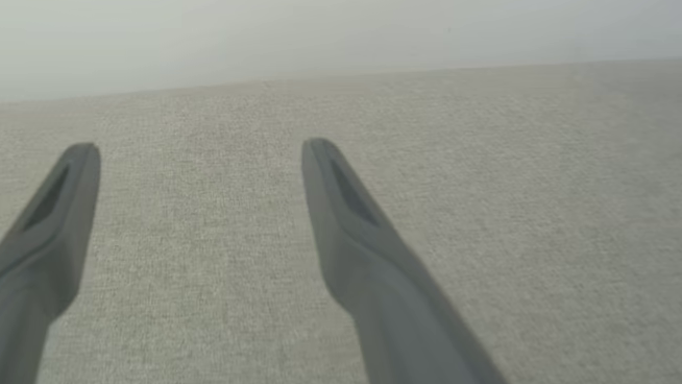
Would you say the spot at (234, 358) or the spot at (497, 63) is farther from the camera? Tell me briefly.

The spot at (497, 63), it's more distant.

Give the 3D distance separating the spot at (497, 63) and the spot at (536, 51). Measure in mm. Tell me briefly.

~47 millimetres

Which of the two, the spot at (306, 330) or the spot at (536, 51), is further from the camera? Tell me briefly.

The spot at (536, 51).

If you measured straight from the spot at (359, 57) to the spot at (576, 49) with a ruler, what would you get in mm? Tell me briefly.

Around 264 millimetres.

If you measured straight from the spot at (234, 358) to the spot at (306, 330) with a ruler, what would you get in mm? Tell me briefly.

roughly 31 millimetres

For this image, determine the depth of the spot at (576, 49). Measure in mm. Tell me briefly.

It's 664 millimetres away.

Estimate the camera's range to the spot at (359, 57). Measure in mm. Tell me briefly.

Its depth is about 605 millimetres.

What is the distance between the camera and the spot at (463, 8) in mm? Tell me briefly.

596 millimetres or so.

